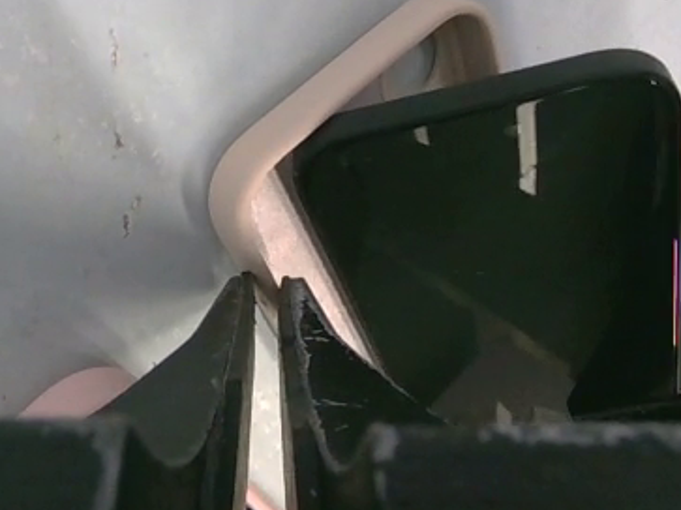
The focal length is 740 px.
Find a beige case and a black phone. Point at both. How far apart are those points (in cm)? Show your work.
Beige case: pixel (259, 224), depth: about 14.7 cm
Black phone: pixel (498, 218), depth: about 16.0 cm
Offset across the image: about 5.2 cm
Depth offset = 16.0 - 14.7 = 1.3 cm
Distance = sqrt(offset across the image^2 + depth offset^2) = sqrt(5.2^2 + 1.3^2) = 5.4 cm
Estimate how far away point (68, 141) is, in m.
0.120
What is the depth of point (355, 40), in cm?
15.2
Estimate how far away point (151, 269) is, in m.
0.140
